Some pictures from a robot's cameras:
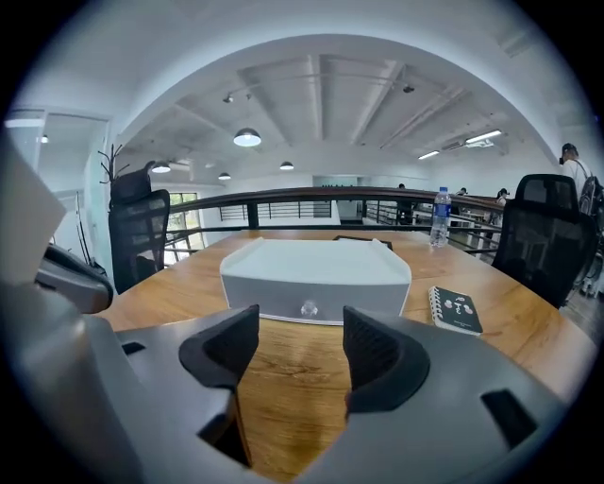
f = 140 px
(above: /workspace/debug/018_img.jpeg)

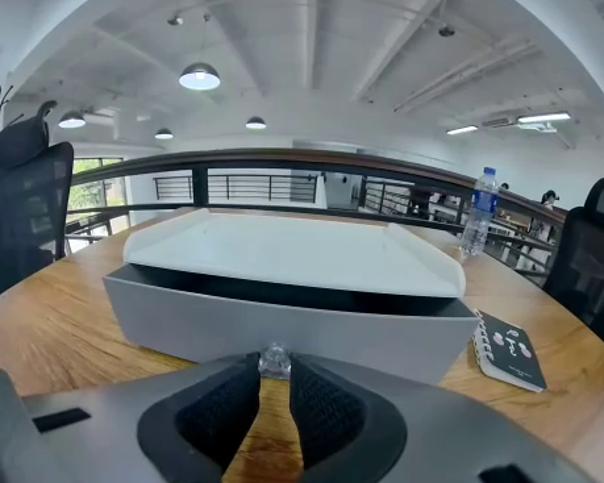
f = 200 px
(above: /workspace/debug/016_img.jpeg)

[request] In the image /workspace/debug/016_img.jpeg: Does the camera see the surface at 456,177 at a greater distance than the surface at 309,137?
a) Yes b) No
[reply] b) No
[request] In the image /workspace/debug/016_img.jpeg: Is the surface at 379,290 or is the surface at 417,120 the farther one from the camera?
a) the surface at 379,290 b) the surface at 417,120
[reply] b) the surface at 417,120
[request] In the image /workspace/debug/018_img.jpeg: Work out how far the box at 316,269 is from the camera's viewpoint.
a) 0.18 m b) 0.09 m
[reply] a) 0.18 m
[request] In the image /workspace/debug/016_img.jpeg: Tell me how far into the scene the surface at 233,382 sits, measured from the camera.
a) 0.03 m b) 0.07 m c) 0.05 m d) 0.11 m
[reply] b) 0.07 m
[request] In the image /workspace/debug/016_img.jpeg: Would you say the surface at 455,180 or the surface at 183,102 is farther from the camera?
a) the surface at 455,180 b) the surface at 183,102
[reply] b) the surface at 183,102
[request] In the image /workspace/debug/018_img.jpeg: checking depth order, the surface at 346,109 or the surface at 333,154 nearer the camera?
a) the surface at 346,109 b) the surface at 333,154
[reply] a) the surface at 346,109
